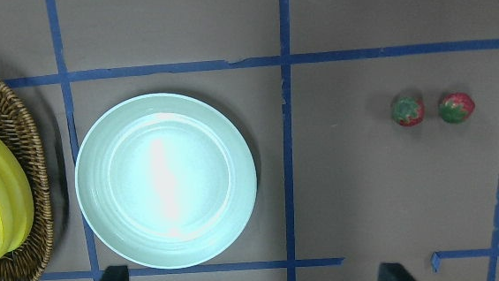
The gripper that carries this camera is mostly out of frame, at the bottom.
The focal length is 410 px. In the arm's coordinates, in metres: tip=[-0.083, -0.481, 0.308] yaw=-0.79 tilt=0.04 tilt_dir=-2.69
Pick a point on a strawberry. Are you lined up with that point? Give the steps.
Strawberry: pixel (457, 106)
Where the gripper would land: (243, 145)
Error right in the image ≈ 0.216 m
Error up in the image ≈ 0.038 m
Image right, in the arm's axes = (cos(yaw), sin(yaw)) = (cos(-0.79), sin(-0.79)) = (0.704, -0.710)
Image up, in the arm's axes = (-sin(yaw), cos(yaw)) = (0.710, 0.704)
Move = error right × image right + error up × image up = 0.216 × (0.704, -0.710) + 0.038 × (0.710, 0.704) = (0.179, -0.127) m
Goal = tip + move = (-0.083, -0.481) + (0.179, -0.127) = (0.096, -0.608) m
Length of the move = √(0.179² + (-0.127)²) = 0.219 m
Lined up (within 0.02 m)? 0.219 ≥ 0.02, so no
